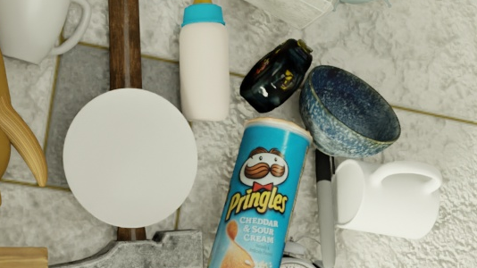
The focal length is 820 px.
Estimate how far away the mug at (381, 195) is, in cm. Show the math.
Edge pixels: (335, 200), (439, 200)
True size ≈ 10.9 cm
Size in pixels = 439 - 335 = 104 px
Distance = focal length * true size / size in pixels = 820 * 10.9 / 104 = 85.9 cm
